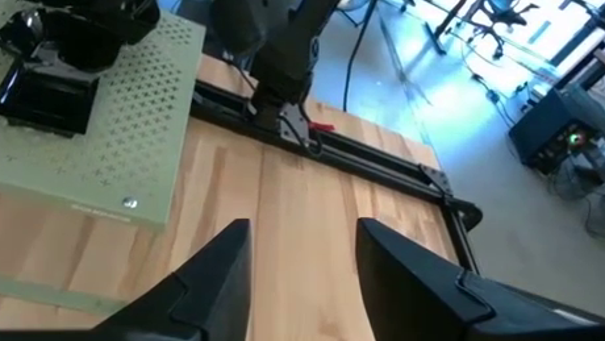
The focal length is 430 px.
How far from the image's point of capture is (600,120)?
10.887 ft

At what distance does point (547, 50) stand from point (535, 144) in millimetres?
1902

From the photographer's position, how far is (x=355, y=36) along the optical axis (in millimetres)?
3724

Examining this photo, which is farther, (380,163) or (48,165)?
(380,163)

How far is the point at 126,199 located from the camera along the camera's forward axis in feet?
0.992

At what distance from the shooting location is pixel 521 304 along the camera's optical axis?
6.6 cm

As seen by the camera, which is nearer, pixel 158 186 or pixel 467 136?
pixel 158 186

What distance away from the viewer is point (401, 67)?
147.91 inches

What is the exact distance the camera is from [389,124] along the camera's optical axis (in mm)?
2891

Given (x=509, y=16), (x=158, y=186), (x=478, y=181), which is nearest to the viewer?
(x=158, y=186)

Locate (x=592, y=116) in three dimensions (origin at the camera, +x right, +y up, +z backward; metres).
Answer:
(2.163, 0.403, -3.326)

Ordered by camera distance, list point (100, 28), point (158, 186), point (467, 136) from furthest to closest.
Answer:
point (467, 136)
point (100, 28)
point (158, 186)

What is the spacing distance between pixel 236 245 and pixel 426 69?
13.766 ft

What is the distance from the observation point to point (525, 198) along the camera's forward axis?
10.037 feet

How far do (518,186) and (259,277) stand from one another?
309.4 cm

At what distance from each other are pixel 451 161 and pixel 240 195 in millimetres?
2593

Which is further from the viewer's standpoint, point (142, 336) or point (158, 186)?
point (158, 186)

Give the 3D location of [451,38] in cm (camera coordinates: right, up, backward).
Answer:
(169.0, 149.8, -497.2)

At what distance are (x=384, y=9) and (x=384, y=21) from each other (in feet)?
1.340

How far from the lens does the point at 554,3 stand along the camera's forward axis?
457.3 cm

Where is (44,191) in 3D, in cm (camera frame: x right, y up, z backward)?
(-17.4, -1.4, -27.5)

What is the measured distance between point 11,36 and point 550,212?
339.7 centimetres

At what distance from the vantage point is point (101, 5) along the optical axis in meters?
0.313
